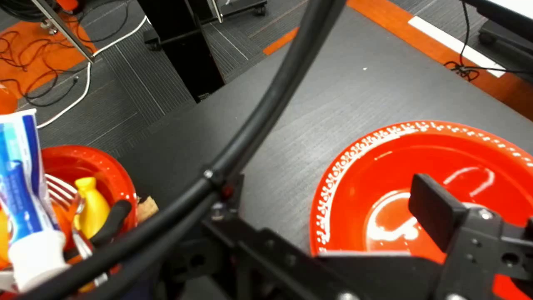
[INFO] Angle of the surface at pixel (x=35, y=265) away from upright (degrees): 60 degrees
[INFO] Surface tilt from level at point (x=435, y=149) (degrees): 63 degrees
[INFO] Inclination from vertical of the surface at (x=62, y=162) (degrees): 45 degrees
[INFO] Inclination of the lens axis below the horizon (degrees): 63 degrees
